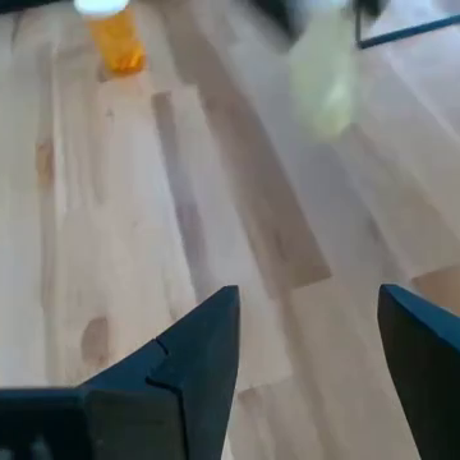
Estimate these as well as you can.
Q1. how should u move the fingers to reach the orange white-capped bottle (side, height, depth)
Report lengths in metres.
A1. 0.152 m left, 0.082 m up, 0.318 m forward.

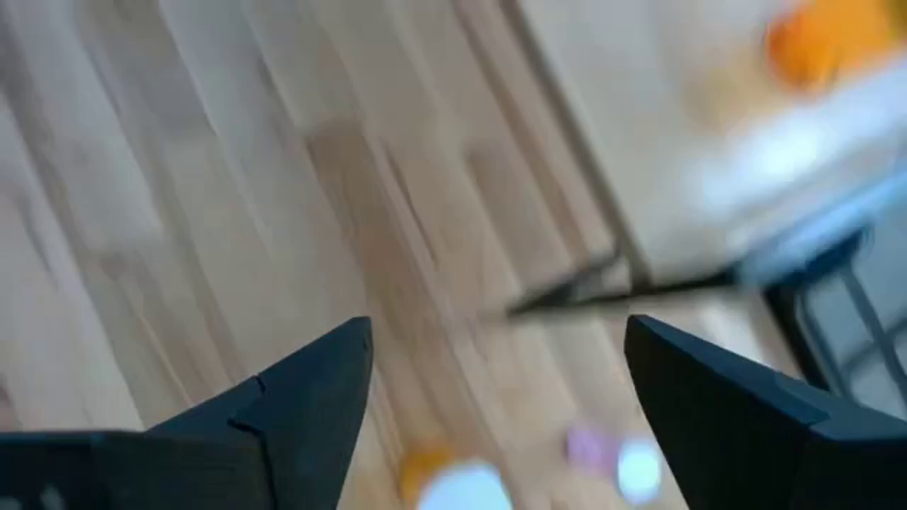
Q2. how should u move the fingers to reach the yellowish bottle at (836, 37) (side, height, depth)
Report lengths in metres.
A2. 0.142 m right, 0.074 m up, 0.108 m forward.

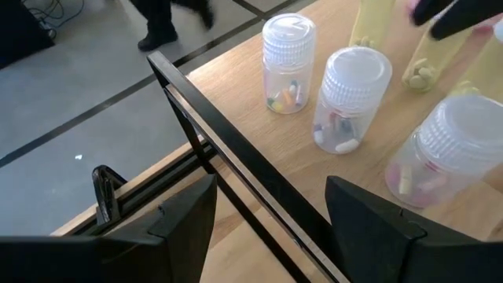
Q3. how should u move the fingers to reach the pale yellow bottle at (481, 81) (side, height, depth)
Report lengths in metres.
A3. 0.136 m right, 0.038 m up, 0.069 m forward.

